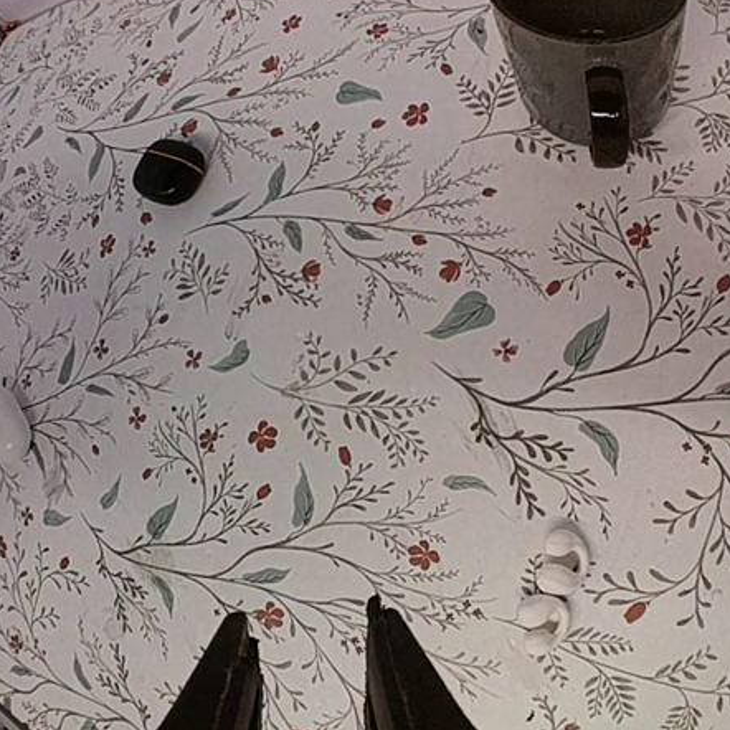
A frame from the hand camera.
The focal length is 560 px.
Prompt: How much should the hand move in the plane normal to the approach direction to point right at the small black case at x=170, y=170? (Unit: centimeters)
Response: The in-plane displacement from the gripper axis to the small black case at x=170, y=170 amounts to 9cm left and 4cm up.

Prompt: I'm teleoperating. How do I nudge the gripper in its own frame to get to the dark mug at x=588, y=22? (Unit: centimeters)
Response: In gripper coordinates, the offset from the fingertips to the dark mug at x=588, y=22 is 15cm right, 14cm up and 22cm forward.

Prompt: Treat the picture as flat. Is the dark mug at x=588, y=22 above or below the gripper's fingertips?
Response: The dark mug at x=588, y=22 appears above the gripper's fingertips in the picture.

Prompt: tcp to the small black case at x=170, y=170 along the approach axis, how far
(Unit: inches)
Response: The approach depth from the fingertips to the small black case at x=170, y=170 is about 12in.

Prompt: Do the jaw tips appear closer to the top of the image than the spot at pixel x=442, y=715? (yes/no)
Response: Yes.

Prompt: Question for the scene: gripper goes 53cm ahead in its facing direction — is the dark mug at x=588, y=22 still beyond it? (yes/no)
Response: no

